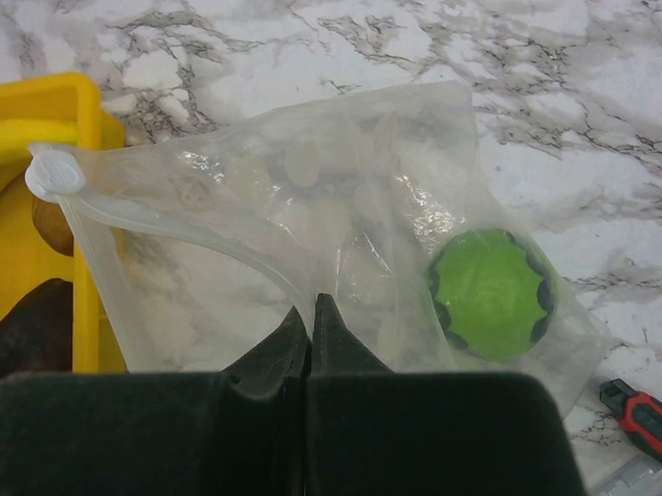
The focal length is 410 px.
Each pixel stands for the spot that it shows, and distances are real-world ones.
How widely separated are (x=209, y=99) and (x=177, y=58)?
0.054 metres

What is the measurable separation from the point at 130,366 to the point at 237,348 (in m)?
0.077

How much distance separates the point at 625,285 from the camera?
288mm

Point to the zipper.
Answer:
(166, 217)

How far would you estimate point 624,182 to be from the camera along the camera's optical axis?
0.978 ft

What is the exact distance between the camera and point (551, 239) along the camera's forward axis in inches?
11.79

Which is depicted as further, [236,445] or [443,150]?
[443,150]

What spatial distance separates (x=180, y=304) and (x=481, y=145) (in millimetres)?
273

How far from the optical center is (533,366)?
0.287 metres

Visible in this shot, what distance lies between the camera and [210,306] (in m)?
0.328

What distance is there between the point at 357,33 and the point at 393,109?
0.079 metres

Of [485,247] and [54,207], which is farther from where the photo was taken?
[54,207]

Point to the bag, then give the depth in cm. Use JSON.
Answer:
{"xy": [310, 186], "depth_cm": 32.4}

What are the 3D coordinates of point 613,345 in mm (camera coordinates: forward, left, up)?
(283, -198, -67)

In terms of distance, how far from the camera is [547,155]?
0.309 m

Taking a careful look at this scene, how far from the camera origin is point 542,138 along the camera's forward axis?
31.1cm

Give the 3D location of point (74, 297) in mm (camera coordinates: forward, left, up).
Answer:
(277, 178, -32)

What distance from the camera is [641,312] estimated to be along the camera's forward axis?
0.932 feet

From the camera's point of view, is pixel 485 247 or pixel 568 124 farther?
pixel 568 124
